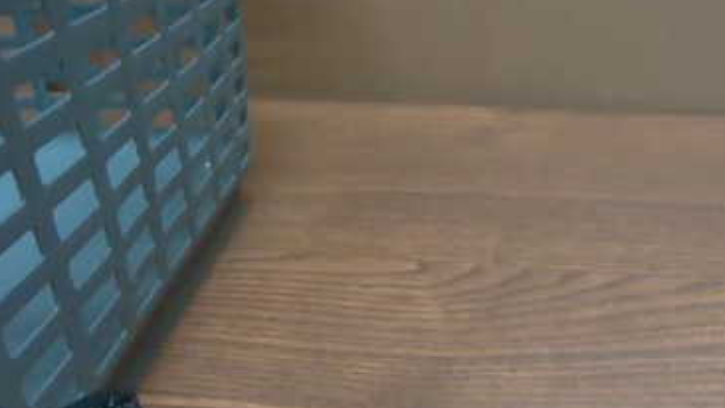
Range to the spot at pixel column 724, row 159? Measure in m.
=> Around 0.486m
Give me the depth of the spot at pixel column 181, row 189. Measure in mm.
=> Around 358mm
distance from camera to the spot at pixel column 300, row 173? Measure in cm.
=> Around 52.9cm
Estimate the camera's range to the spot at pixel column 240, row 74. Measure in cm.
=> Around 41.4cm
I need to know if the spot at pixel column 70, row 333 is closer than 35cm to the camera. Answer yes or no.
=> Yes
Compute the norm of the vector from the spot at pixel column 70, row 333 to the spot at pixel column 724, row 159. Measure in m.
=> Around 0.468m
